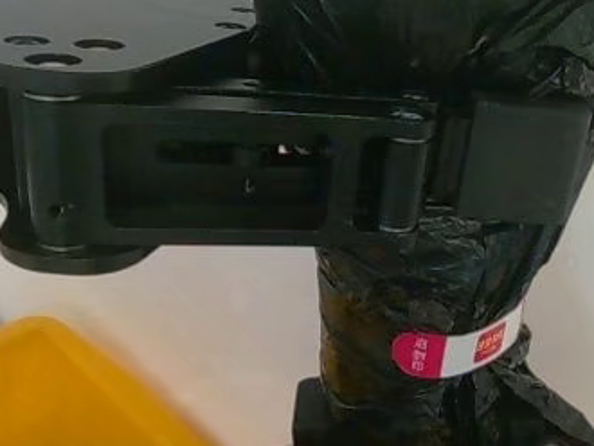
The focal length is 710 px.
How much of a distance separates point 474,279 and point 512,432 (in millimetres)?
38

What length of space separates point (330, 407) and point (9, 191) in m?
0.08

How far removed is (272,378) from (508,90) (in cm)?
22.1

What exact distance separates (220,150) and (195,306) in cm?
23.0

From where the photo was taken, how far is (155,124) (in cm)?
10.2

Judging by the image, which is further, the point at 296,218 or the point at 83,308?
the point at 83,308

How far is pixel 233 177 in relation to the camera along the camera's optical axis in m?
0.11

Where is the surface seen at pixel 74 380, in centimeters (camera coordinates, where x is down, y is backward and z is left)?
(7.8, -36.3, 10.9)

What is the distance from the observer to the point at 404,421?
14.4 centimetres

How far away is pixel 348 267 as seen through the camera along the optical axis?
132 mm

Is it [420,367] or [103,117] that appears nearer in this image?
[103,117]

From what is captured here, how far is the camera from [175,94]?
0.11 metres

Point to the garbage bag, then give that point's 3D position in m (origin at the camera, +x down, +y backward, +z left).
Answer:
(422,301), at (0.015, -0.131, -0.023)

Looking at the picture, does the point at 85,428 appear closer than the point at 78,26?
No

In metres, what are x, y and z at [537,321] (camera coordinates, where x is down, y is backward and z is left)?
(0.031, -0.216, -0.076)

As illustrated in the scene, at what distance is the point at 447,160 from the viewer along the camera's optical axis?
0.373ft

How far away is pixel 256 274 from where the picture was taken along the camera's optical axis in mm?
297

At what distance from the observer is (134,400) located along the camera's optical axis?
13.78 inches
